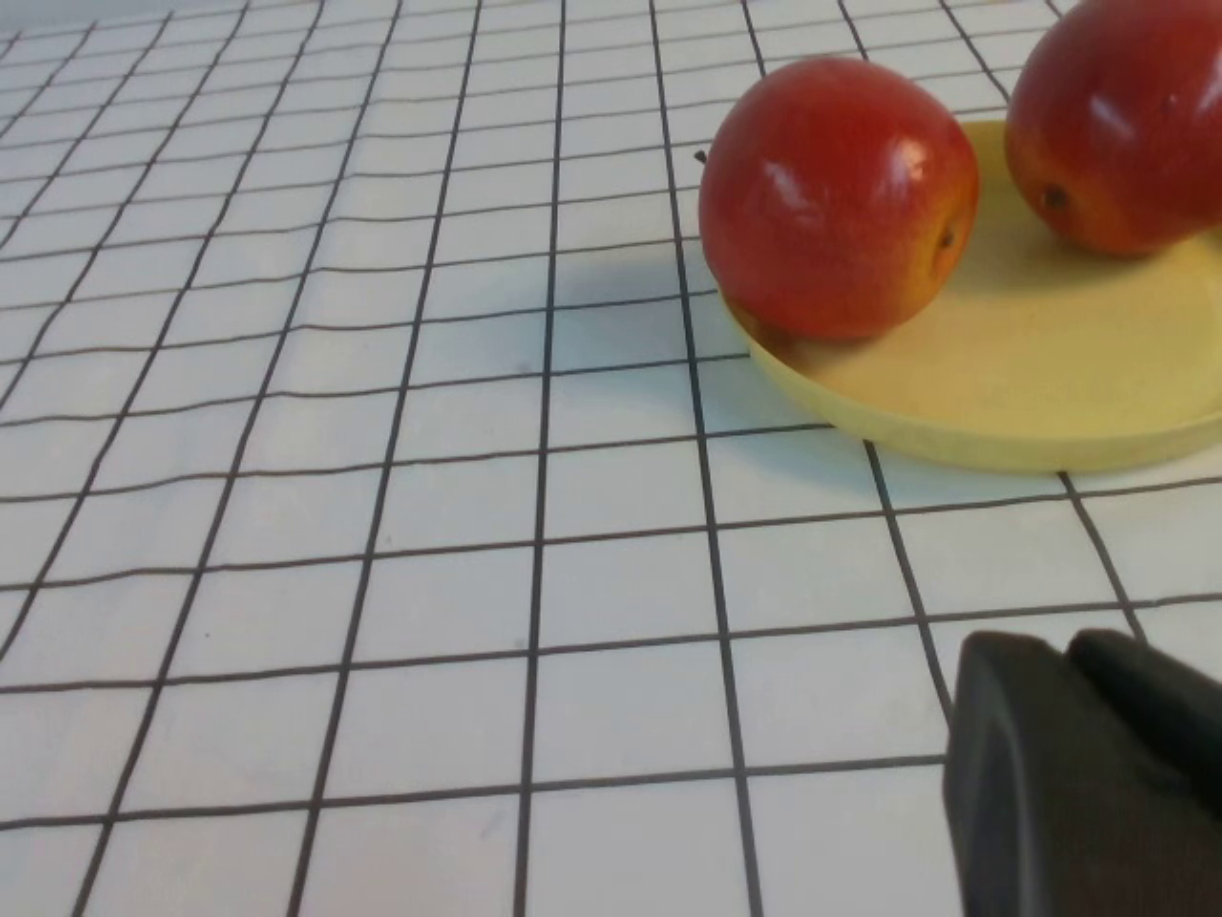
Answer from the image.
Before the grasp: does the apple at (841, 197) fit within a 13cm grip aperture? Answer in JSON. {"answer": true}
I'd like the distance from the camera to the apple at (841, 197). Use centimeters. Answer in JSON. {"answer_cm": 32.0}
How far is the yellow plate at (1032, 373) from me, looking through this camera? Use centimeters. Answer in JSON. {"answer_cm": 34.7}
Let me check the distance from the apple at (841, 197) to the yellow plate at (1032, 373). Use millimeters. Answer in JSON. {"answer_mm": 82}
